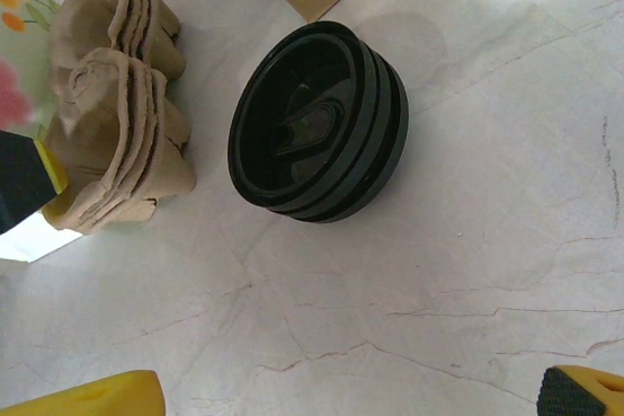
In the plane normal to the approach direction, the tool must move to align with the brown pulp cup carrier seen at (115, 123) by 15.1 centimeters left and 0.6 centimeters up.
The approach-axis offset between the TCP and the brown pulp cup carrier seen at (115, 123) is 21.6 centimeters.
